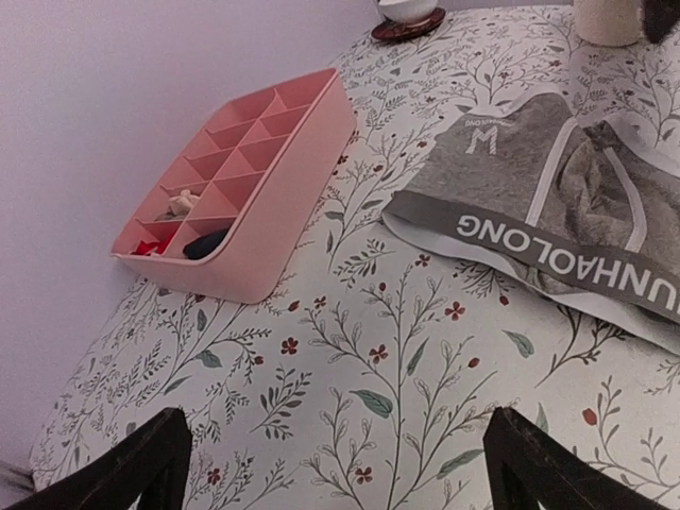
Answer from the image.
Question: How far is the point at (115, 58) from where the picture was taken?
(A) 0.189 m
(B) 0.389 m
Answer: (B) 0.389 m

Question: Depth estimate for the point at (502, 239), please.
(A) 0.137 m
(B) 0.453 m
(C) 0.249 m
Answer: (C) 0.249 m

Question: Is the point at (224, 26) farther from the camera than the point at (539, 85), or is it the other way around?
(A) the point at (539, 85)
(B) the point at (224, 26)
Answer: (B) the point at (224, 26)

Question: How far away from the viewer does the point at (591, 344) sit?
(A) 0.342 m
(B) 0.184 m
Answer: (B) 0.184 m

Question: Check whether the distance from the camera to the point at (394, 209) exceeds 0.7 m.
(A) Yes
(B) No
Answer: (B) No

Question: Estimate the camera's range to the point at (617, 359).
(A) 0.086 m
(B) 0.170 m
Answer: (B) 0.170 m

